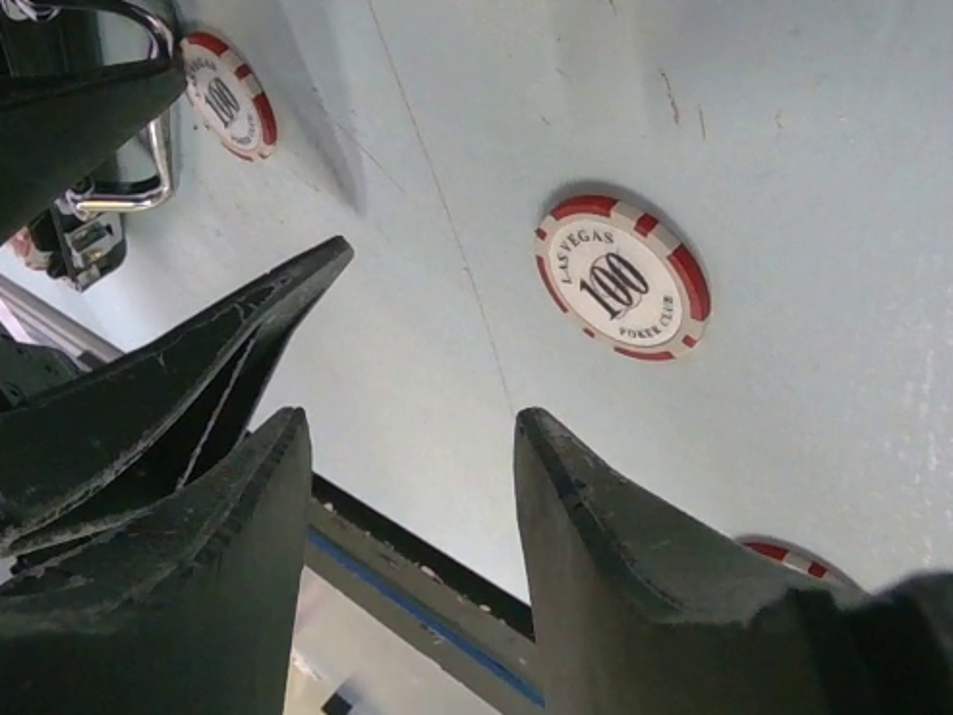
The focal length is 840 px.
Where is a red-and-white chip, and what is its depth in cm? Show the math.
Position in the image: (619, 269)
Opposite edges: (553, 208), (692, 347)
Apparent span = √((692 − 553)² + (347 − 208)²) = 197 px
Physical span ≈ 4.0 cm
Depth = focal length × physical span / apparent span = 840 × 4.0 / 197 = 17.1 cm
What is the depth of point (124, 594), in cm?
6.9
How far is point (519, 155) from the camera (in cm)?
17.1
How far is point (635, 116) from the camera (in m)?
0.144
